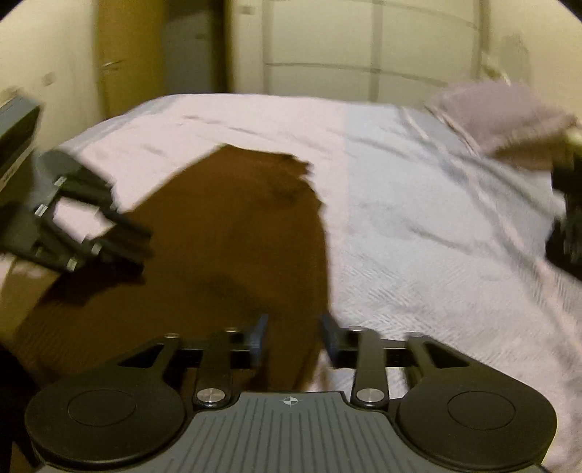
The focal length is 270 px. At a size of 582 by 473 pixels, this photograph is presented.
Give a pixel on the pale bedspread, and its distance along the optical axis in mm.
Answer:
[418, 226], 256 mm

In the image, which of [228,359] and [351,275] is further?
[351,275]

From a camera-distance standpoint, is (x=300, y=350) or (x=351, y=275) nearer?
(x=300, y=350)

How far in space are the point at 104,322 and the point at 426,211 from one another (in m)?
0.321

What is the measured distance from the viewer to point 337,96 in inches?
78.24

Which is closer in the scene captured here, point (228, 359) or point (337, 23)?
point (228, 359)

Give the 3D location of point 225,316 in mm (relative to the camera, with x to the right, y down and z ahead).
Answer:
(-41, 37, 152)

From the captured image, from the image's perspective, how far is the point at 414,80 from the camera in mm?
1720

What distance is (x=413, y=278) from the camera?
0.193 metres

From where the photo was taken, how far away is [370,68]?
1.769 m

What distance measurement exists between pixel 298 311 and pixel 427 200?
0.811 feet

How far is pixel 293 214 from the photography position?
0.767 ft

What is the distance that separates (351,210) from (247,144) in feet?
1.051

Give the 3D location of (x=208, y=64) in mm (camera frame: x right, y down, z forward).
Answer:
(-1135, -2469, 2803)

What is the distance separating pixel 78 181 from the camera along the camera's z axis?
0.171 meters

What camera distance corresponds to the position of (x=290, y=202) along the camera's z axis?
0.252 metres

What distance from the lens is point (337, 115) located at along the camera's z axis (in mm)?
777

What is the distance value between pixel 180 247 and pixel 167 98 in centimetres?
144.9
